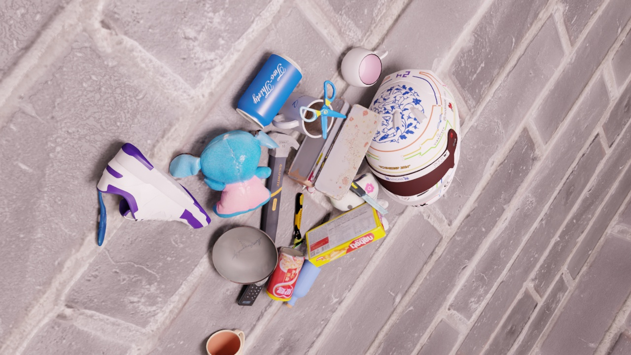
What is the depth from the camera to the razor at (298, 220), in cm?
113.5
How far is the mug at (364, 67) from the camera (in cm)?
106.5
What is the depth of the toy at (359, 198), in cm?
119.2
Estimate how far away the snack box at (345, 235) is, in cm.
112.6
